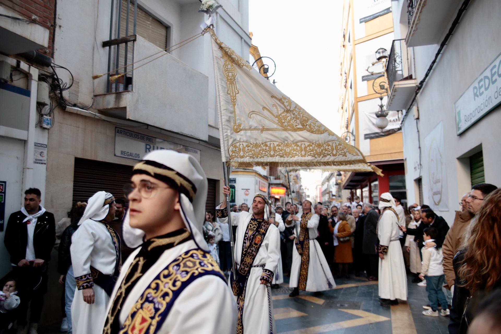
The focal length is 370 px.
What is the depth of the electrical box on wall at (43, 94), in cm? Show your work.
Edge pixels: (43, 81), (43, 104)
Physical size ≈ 38.0 cm
Size in the image = 104 - 81 = 23 px
Distance from the camera = focal length * physical size / size in the image = 370 * 38.0 / 23 = 611.3 cm
